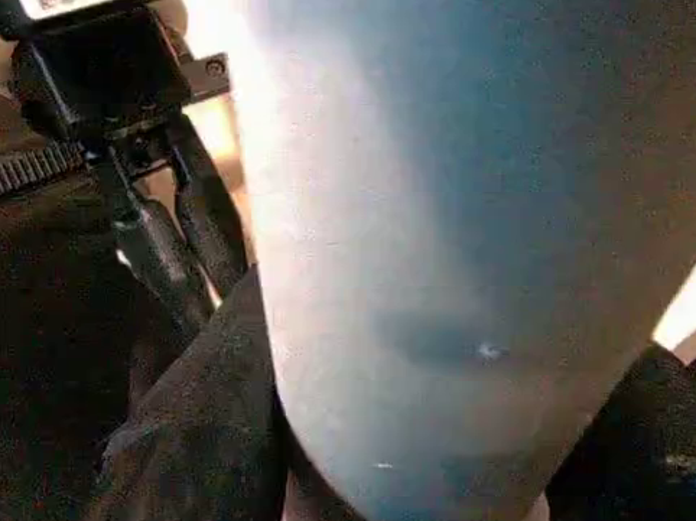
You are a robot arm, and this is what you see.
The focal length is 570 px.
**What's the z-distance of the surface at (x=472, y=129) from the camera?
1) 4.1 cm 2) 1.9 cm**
1

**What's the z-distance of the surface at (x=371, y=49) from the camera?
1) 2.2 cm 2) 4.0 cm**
2

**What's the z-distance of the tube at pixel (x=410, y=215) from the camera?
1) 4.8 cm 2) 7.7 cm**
1

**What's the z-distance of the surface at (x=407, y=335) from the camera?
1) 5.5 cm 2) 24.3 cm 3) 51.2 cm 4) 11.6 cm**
1

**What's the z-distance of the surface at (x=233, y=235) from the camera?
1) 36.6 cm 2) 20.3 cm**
2

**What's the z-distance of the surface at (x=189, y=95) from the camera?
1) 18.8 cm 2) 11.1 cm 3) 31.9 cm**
1

